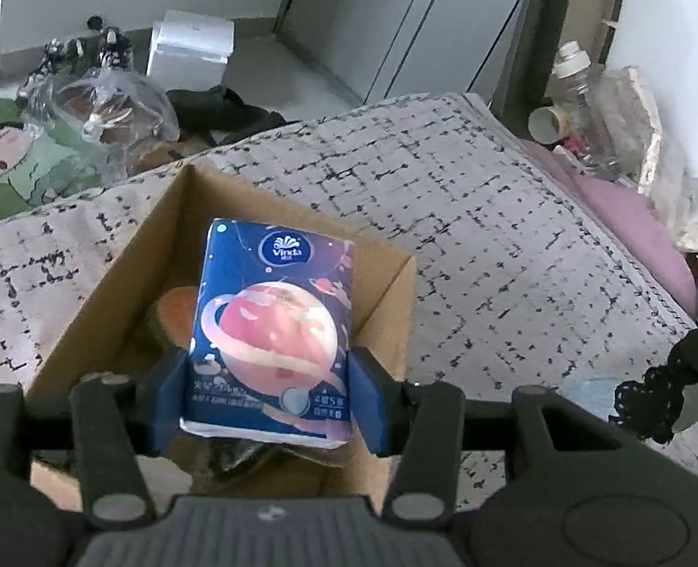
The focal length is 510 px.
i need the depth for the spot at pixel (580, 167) 72.7cm
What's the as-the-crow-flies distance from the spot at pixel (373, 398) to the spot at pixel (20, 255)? 28.7cm
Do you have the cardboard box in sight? yes
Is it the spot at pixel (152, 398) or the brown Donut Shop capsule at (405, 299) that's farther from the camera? can't see any brown Donut Shop capsule
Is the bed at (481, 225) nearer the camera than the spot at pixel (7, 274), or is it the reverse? the spot at pixel (7, 274)
